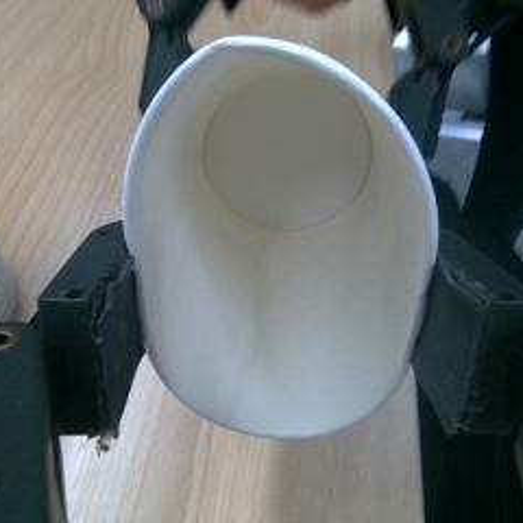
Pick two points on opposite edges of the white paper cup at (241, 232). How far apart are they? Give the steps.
Real size ≈ 5.9 cm
Opposite edges: (126, 209), (429, 270)
Size in the image = √((429 − 126)² + (270 − 209)²) = 309 px
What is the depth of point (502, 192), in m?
0.42
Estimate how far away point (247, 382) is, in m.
0.11
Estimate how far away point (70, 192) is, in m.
0.27
